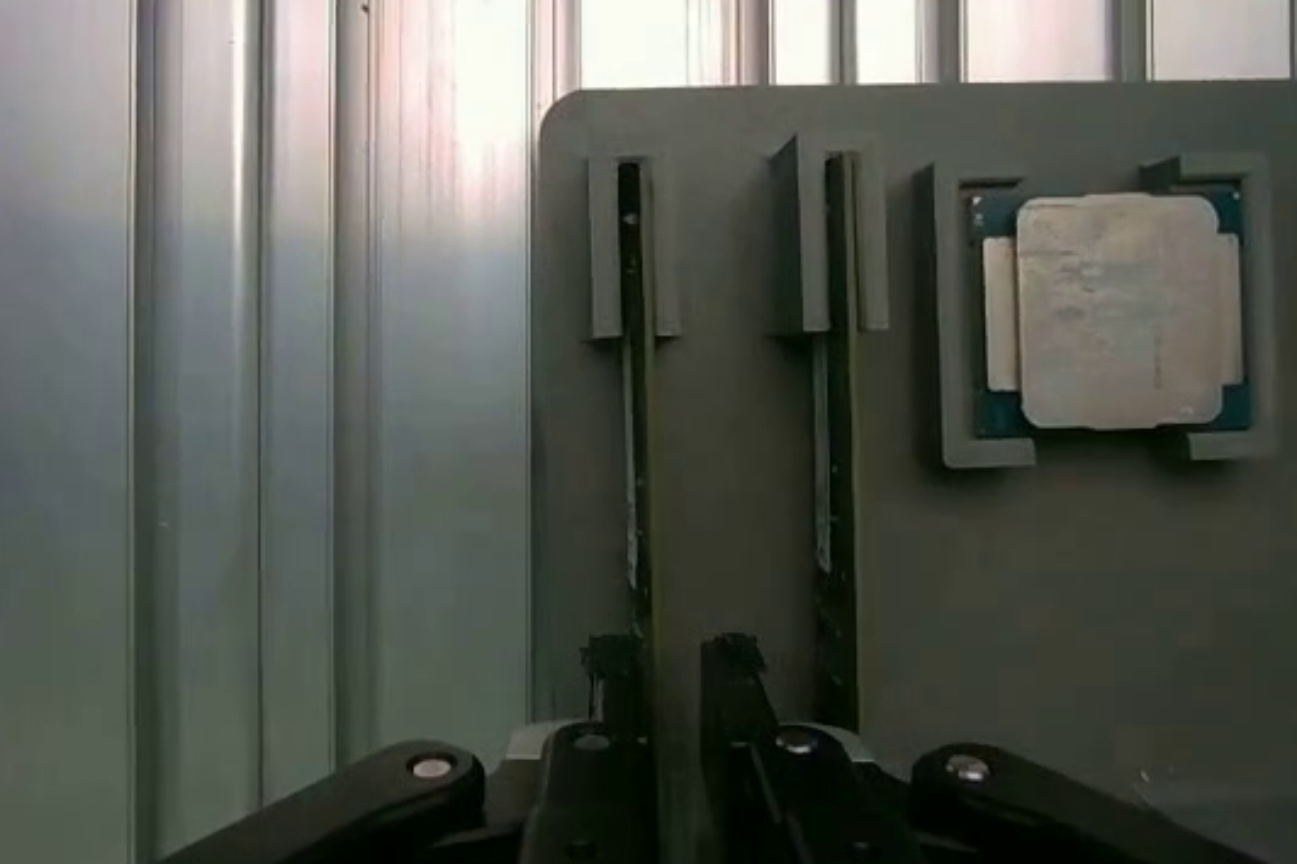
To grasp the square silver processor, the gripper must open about 4.2 cm.
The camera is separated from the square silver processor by 17.6 cm.
